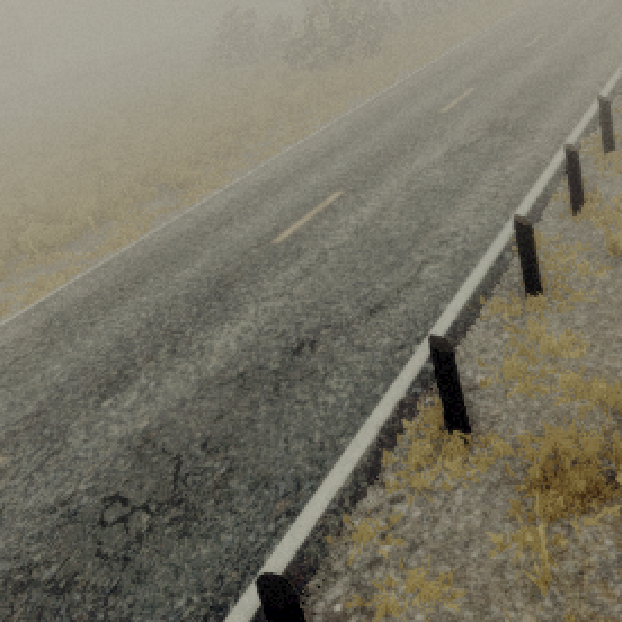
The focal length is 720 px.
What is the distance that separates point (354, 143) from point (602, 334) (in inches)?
392

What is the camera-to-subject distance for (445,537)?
5488 millimetres

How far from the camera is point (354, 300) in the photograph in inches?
352

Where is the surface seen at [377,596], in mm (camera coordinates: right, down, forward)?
(471, 1903, 5020)

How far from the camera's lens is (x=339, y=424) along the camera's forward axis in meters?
6.82

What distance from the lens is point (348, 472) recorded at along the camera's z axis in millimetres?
6229

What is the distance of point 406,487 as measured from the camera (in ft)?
19.8

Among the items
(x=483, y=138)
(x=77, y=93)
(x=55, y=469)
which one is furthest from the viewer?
(x=77, y=93)

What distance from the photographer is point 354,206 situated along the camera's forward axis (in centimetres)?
1206

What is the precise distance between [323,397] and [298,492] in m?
1.30

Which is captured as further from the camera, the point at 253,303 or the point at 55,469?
the point at 253,303

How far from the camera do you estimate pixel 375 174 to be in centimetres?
1340

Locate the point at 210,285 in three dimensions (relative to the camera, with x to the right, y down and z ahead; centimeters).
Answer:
(-140, -41, 1052)

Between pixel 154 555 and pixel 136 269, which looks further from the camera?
pixel 136 269

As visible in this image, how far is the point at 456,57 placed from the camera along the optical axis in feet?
78.0

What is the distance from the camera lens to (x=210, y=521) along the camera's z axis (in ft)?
19.9

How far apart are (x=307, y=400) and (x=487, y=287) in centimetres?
282

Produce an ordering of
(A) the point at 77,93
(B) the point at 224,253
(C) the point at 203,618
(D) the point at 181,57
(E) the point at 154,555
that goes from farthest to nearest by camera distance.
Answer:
(D) the point at 181,57 → (A) the point at 77,93 → (B) the point at 224,253 → (E) the point at 154,555 → (C) the point at 203,618

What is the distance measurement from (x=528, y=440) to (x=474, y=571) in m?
1.39

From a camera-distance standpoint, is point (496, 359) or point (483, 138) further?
point (483, 138)

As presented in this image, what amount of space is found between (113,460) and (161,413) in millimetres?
730
